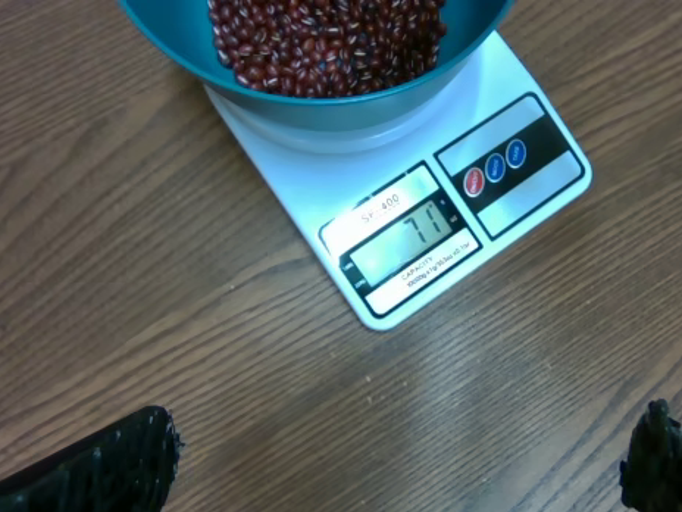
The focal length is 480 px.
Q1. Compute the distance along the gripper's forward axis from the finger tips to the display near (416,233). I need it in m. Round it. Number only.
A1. 0.16

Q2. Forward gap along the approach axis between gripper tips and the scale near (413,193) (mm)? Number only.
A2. 169

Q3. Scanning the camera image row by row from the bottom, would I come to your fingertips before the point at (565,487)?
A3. no

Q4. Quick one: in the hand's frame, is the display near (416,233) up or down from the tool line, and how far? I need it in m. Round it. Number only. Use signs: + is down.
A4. 0.02

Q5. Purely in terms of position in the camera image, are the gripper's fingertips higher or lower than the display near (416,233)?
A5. lower

